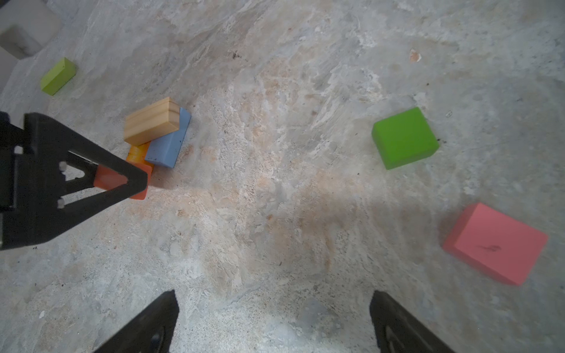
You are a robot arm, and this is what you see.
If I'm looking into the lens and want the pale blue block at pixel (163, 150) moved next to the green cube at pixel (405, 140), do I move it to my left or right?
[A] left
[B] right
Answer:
A
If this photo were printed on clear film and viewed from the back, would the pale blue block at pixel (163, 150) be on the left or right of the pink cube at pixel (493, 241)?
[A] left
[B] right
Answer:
B
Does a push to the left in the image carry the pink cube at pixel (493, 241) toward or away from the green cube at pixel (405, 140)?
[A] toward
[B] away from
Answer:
A
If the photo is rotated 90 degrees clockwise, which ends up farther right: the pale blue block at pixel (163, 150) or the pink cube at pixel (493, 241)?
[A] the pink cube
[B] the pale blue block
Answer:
B
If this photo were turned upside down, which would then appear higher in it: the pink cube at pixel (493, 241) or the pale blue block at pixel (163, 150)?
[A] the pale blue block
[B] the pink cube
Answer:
B
